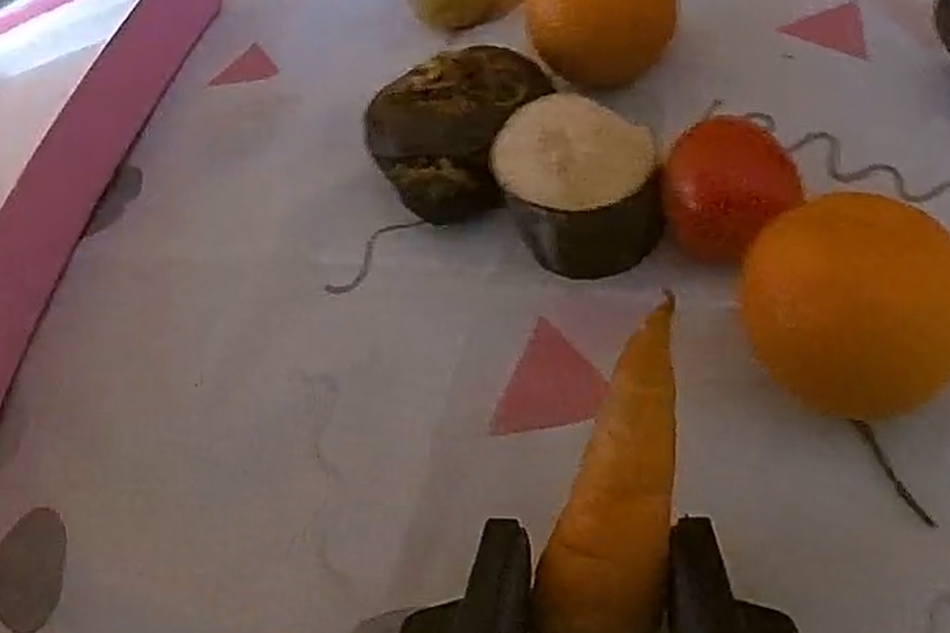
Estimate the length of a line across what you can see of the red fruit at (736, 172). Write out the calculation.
Actual span: about 2.7 cm
Edges: (671, 233), (773, 139)
Span in the image = sqrt((773 - 671)^2 + (233 - 139)^2) = 139 px
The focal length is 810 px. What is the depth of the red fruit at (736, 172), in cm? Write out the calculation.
Depth = focal length * actual span / span in the image = 810 * 2.7 / 139 = 15.7 cm
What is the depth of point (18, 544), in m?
0.150
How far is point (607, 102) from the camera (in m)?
0.195
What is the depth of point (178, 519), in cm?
14.7
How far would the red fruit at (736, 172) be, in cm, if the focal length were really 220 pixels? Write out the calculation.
Depth = focal length * actual span / span in the image = 220 * 2.7 / 139 = 4.3 cm
